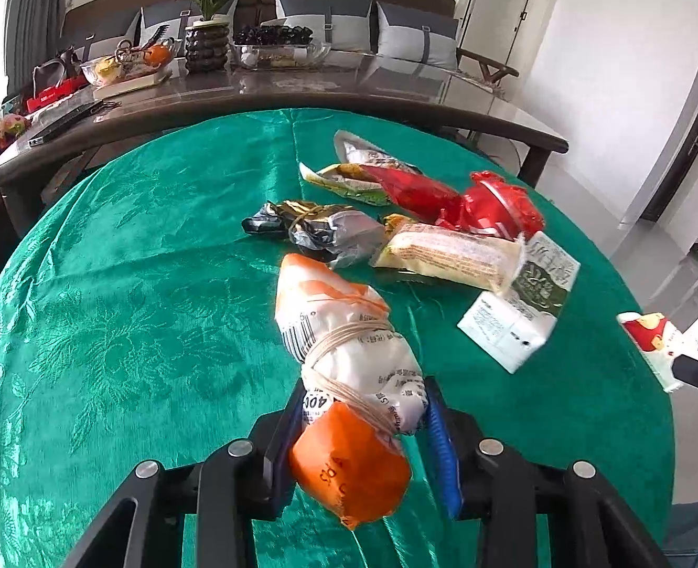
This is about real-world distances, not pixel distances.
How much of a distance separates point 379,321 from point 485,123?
615 mm

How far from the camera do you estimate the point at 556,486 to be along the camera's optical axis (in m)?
0.057

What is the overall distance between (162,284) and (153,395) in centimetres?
7.8

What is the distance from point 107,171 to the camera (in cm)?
28.5

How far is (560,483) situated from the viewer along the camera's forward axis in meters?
0.058

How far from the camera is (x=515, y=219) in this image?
176 millimetres

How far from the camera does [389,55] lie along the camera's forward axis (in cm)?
159.2

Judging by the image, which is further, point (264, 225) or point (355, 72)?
point (355, 72)

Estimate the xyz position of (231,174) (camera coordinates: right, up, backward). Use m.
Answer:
(-0.117, 0.110, -0.292)

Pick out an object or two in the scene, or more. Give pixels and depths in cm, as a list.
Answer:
- green tablecloth (105, 301): 17.1 cm
- black-and-silver wrapper (314, 227): 20.7 cm
- long dark side table (262, 96): 41.9 cm

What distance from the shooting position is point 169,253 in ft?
0.678

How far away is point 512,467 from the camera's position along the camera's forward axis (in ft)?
0.206

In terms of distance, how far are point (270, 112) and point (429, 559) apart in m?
0.511

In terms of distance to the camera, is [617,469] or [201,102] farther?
[201,102]

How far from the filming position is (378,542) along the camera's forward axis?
103 mm

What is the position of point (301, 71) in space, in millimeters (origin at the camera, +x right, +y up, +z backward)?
(-108, 464, -584)

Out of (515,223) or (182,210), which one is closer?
(515,223)

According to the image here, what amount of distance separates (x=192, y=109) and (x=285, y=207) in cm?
32.6
